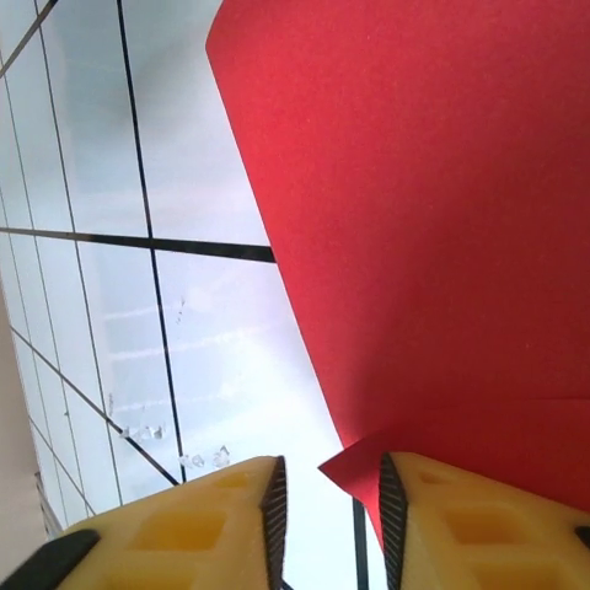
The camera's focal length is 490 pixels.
### Would you say the sheet at pixel [484, 209] is less than 3.4 cm from the gripper's fingertips? Answer yes or no.
no

